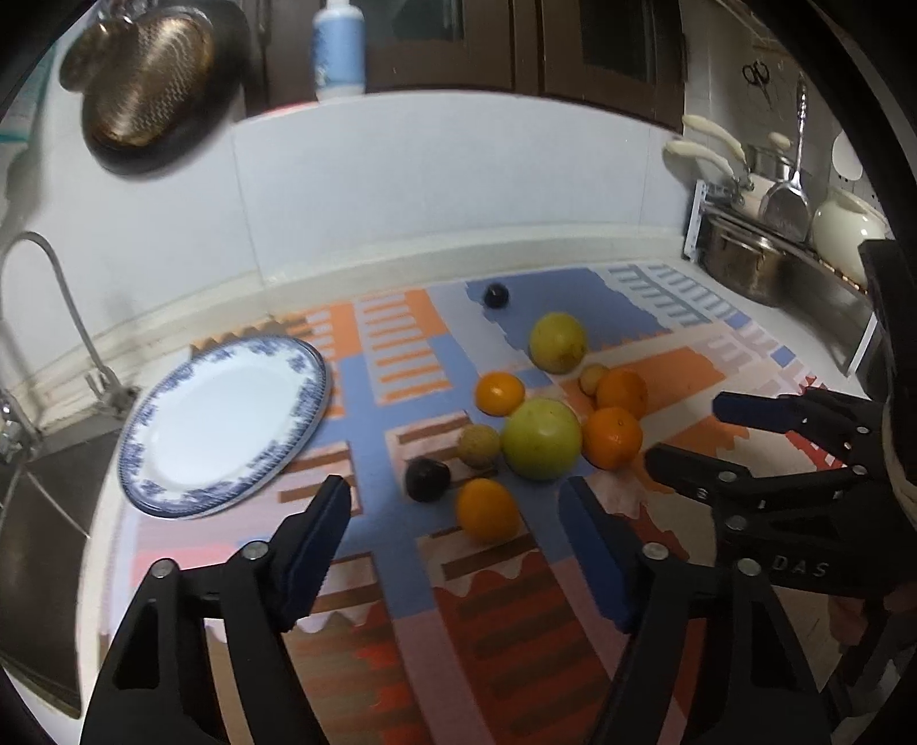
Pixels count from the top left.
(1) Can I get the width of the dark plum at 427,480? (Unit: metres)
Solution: I'd say 0.027 m.
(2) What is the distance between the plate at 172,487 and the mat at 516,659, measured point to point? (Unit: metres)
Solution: My estimate is 0.254 m.
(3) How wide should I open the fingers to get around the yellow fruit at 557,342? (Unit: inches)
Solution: My estimate is 1.9 in.
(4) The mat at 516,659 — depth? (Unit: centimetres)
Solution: 12.9 cm or so.
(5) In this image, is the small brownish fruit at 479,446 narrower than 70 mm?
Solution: Yes
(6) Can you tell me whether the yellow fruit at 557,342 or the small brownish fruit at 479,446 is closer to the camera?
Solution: Going with the small brownish fruit.
